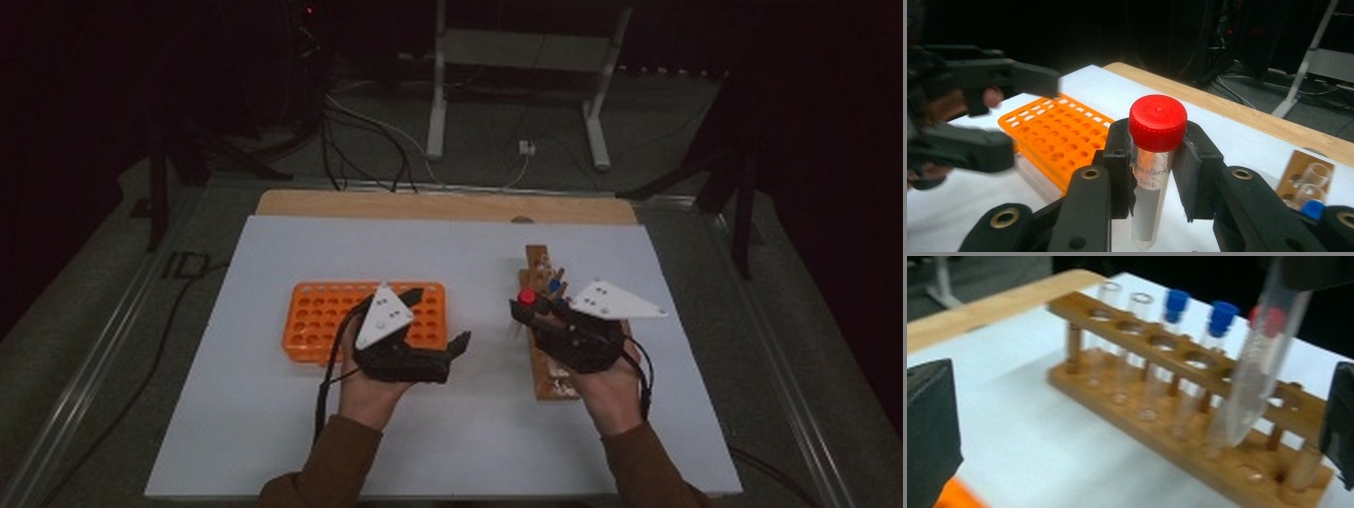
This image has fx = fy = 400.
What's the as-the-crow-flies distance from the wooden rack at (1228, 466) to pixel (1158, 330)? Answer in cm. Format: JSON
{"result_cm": 11.2}

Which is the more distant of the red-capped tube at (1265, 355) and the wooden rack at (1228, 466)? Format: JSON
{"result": "wooden rack"}

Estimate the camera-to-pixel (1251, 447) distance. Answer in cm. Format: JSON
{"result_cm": 31.9}

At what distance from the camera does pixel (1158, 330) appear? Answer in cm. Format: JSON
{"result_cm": 30.7}

